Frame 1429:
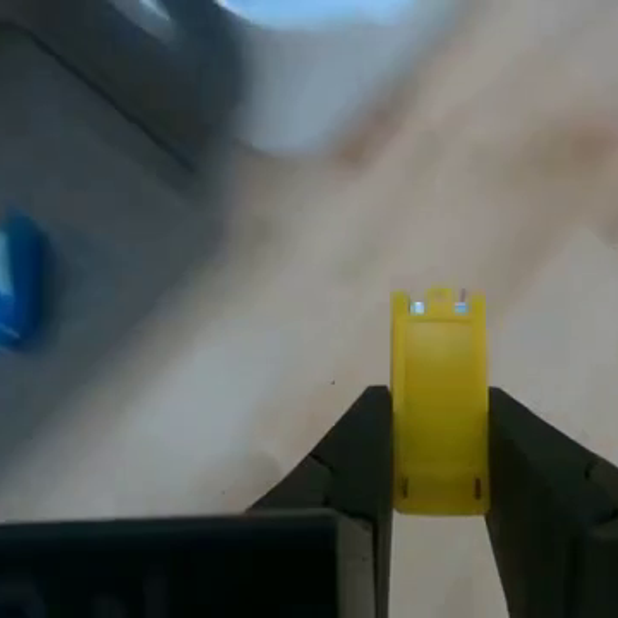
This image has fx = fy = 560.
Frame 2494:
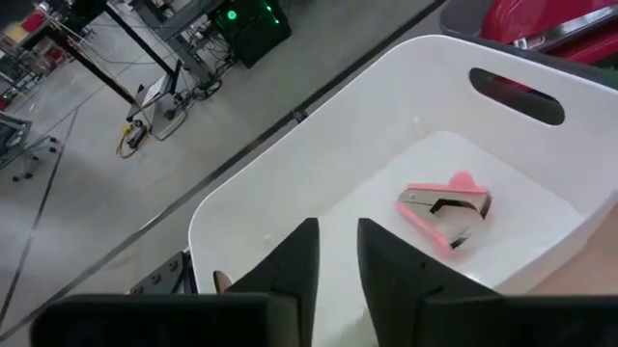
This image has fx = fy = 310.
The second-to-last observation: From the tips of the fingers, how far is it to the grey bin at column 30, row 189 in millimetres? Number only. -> 162
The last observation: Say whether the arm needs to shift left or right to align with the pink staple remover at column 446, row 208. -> right
